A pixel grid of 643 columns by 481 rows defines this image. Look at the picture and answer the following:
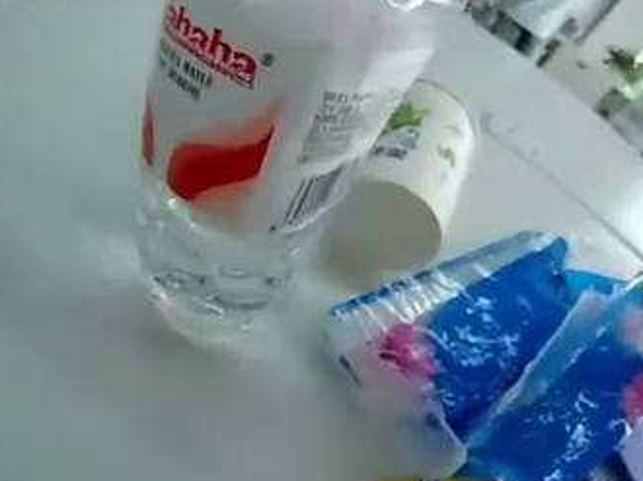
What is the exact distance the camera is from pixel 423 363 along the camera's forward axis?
0.132m

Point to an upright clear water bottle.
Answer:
(246, 98)

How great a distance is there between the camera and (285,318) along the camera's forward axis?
0.157 m

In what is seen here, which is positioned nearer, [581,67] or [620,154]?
[620,154]

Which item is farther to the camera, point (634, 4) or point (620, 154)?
point (634, 4)

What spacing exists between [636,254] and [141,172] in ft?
1.467

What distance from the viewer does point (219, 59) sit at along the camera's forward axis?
67 mm

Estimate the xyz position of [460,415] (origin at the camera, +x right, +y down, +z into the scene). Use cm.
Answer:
(4.4, 5.7, 12.1)

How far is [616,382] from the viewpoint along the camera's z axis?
0.420ft

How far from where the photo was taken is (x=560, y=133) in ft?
1.583

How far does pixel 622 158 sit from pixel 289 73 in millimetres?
780

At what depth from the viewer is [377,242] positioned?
0.168 m

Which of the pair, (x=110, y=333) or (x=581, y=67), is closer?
(x=110, y=333)

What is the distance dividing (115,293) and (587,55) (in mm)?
3341

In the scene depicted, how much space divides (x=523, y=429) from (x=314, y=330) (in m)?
0.086

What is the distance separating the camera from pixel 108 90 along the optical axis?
211 millimetres

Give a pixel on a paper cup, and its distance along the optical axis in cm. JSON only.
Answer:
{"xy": [402, 189], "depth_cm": 14.9}

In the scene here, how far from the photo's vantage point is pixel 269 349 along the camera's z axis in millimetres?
145

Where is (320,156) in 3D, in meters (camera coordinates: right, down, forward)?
(-0.001, -0.017, 0.082)
